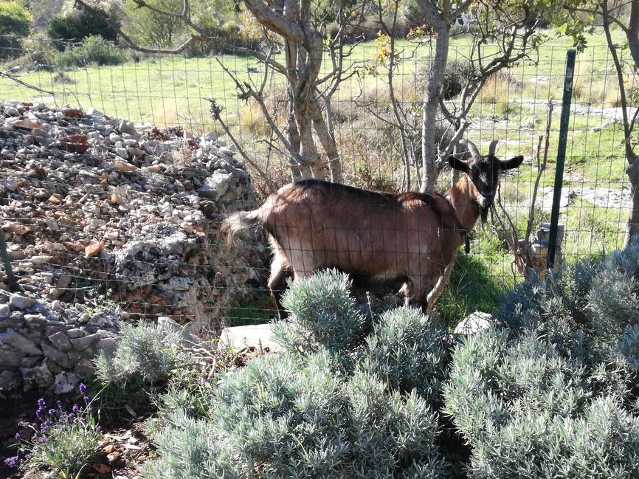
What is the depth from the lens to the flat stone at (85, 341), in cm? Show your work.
Edge pixels: (72, 344), (97, 338)
Physical span across the view ≈ 19.9 cm
Span in the image = √((97 − 72)² + (344 − 338)²) = 26 px
Focal length ≈ 610 px
Distance from the camera = focal length × physical span ÷ span in the image = 610 × 19.9 ÷ 26 = 466.9 cm
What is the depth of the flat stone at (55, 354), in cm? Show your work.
Edge pixels: (41, 346), (70, 365)
Physical span across the view ≈ 26.3 cm
Span in the image = √((70 − 41)² + (365 − 346)²) = 35 px
Distance from the camera = focal length × physical span ÷ span in the image = 610 × 26.3 ÷ 35 = 458.4 cm
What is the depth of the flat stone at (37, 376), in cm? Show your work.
Edge pixels: (24, 381), (51, 372)
Physical span across the view ≈ 20.9 cm
Span in the image = √((51 − 24)² + (381 − 372)²) = 28 px
Distance from the camera = focal length × physical span ÷ span in the image = 610 × 20.9 ÷ 28 = 455.3 cm
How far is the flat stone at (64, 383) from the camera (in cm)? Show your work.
Edge pixels: (53, 383), (78, 383)
Physical span across the view ≈ 18.7 cm
Span in the image = 78 − 53 = 25 px
Distance from the camera = focal length × physical span ÷ span in the image = 610 × 18.7 ÷ 25 = 456.3 cm
